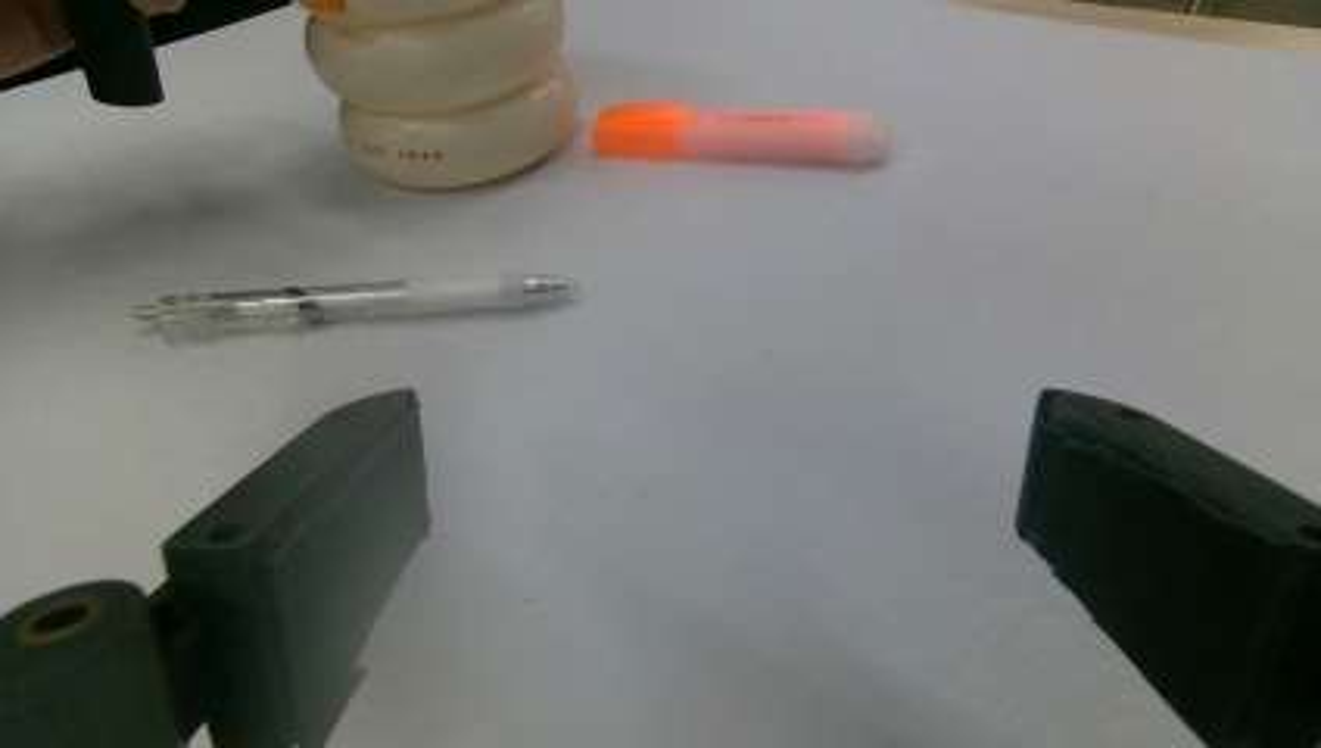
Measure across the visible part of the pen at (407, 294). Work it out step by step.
Physical size ≈ 14.3 cm
Opposite edges: (145, 323), (566, 277)
Apparent size = √((566 − 145)² + (323 − 277)²) = 424 px
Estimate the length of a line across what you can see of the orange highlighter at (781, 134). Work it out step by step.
Physical size ≈ 11.8 cm
Opposite edges: (593, 128), (886, 138)
Apparent size = √((886 − 593)² + (138 − 128)²) = 293 px
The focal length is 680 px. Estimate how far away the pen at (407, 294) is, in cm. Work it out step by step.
Distance = focal length × physical size ÷ apparent size = 680 × 14.3 ÷ 424 = 22.9 cm
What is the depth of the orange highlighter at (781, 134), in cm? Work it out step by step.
Distance = focal length × physical size ÷ apparent size = 680 × 11.8 ÷ 293 = 27.4 cm
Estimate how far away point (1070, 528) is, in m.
0.085
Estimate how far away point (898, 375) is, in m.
0.184
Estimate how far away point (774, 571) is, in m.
0.146
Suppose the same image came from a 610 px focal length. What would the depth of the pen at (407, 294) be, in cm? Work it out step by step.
Distance = focal length × physical size ÷ apparent size = 610 × 14.3 ÷ 424 = 20.6 cm
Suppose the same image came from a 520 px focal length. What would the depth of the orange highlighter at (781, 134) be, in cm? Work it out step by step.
Distance = focal length × physical size ÷ apparent size = 520 × 11.8 ÷ 293 = 20.9 cm
